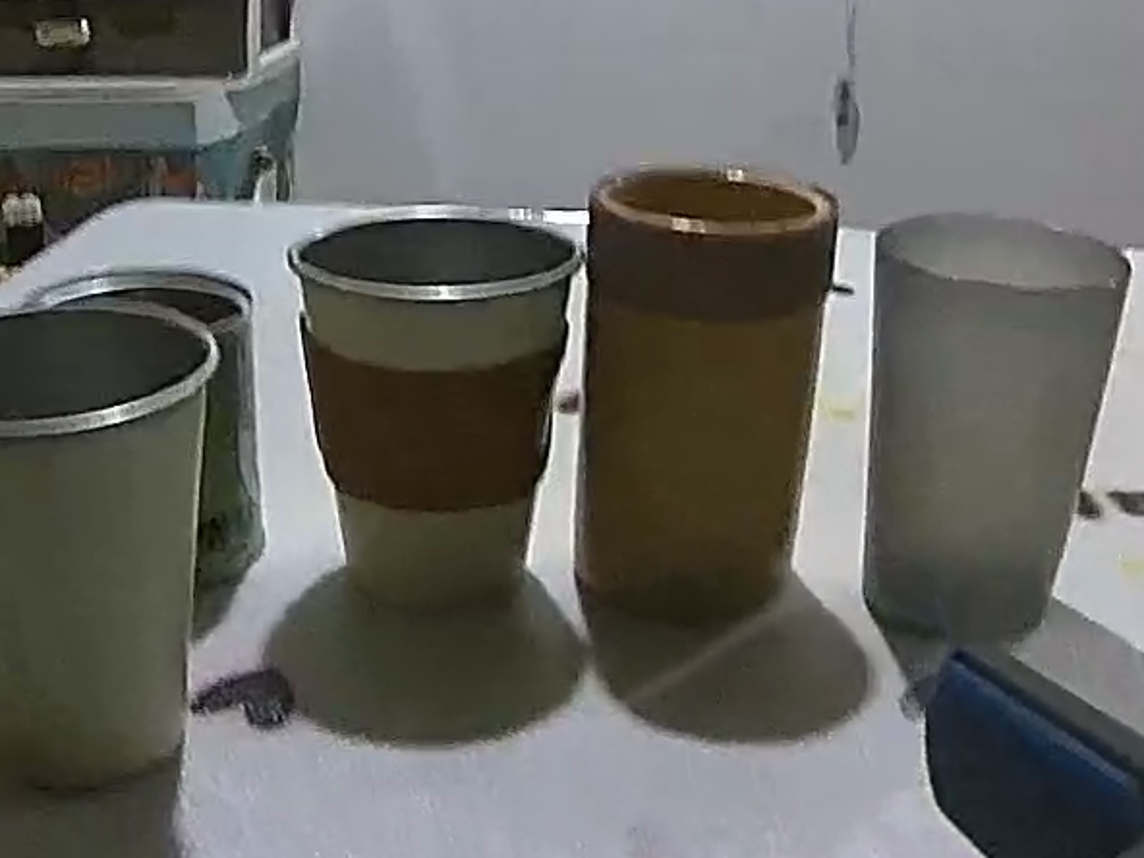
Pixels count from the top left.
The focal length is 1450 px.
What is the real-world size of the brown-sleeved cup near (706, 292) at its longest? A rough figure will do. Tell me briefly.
The estimated length of the brown-sleeved cup near (706, 292) is 13 cm.
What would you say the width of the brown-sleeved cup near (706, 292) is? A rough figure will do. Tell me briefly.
The brown-sleeved cup near (706, 292) is approximately 6 cm in width.
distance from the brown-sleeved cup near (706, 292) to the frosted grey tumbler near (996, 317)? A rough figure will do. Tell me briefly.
From the brown-sleeved cup near (706, 292) to the frosted grey tumbler near (996, 317) it is 8 cm.
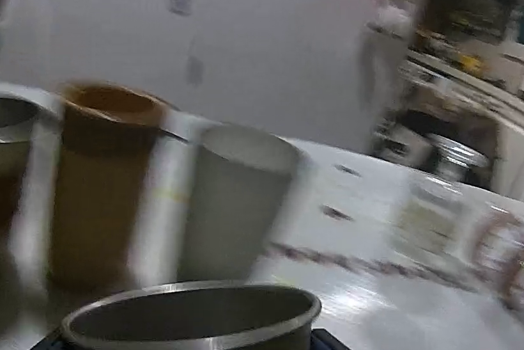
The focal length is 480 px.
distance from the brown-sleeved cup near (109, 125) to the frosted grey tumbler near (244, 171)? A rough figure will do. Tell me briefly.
From the brown-sleeved cup near (109, 125) to the frosted grey tumbler near (244, 171) it is 8 cm.
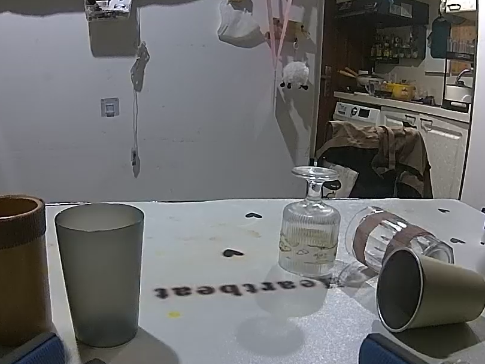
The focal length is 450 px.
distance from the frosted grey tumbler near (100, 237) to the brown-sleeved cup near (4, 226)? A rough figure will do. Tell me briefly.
From the frosted grey tumbler near (100, 237) to the brown-sleeved cup near (4, 226) it is 8 cm.
